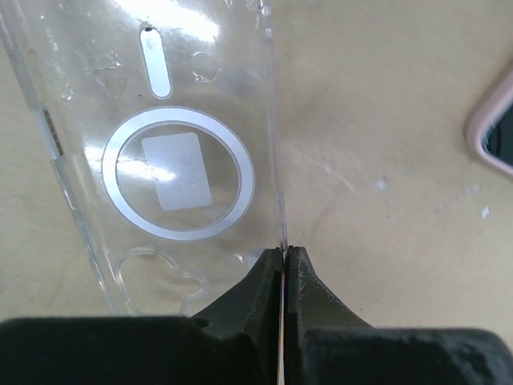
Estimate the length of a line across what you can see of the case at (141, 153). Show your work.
True size ≈ 9.4 cm
Edge pixels: (51, 160), (274, 145)
Size in pixels = sqrt((274 - 51)^2 + (160 - 145)^2) = 224 px
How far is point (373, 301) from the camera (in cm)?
22.6
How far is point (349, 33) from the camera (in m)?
0.134
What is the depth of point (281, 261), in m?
0.123
